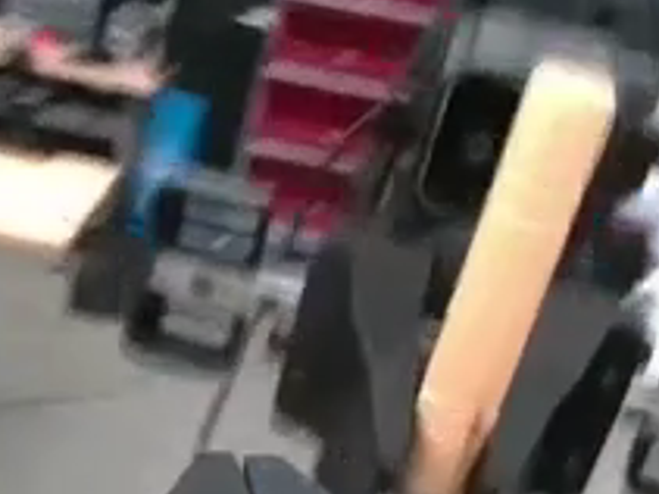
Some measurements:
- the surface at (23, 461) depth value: 2611 mm
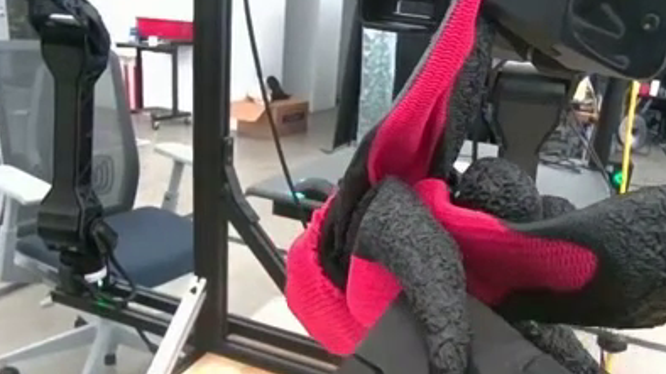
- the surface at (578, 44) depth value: 158 mm
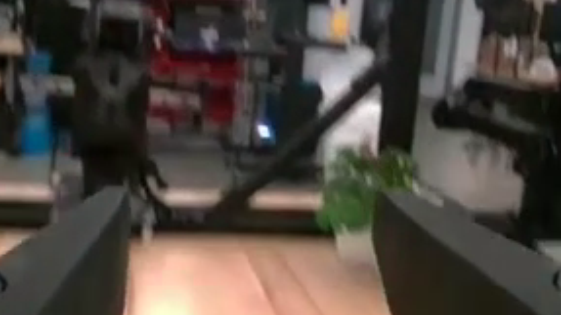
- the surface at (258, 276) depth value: 694 mm
